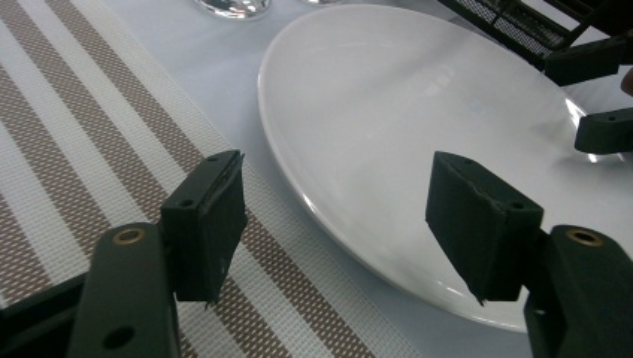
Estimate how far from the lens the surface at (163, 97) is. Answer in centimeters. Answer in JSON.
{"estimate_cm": 16.2}
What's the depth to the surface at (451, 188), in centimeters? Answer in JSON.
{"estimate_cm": 8.8}
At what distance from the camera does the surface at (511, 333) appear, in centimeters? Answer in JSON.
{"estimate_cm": 13.5}
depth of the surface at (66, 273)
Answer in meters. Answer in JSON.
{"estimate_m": 0.108}
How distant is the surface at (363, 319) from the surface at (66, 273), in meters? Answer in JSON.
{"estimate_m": 0.106}
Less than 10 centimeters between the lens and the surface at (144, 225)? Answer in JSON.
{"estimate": true}
